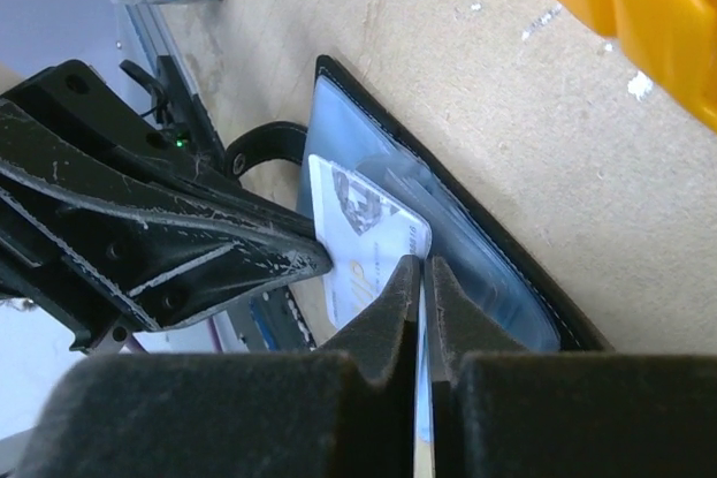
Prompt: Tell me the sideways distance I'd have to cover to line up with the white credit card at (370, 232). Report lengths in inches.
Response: 0.7 in to the left

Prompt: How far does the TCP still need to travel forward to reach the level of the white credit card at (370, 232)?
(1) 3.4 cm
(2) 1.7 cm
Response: (2) 1.7 cm

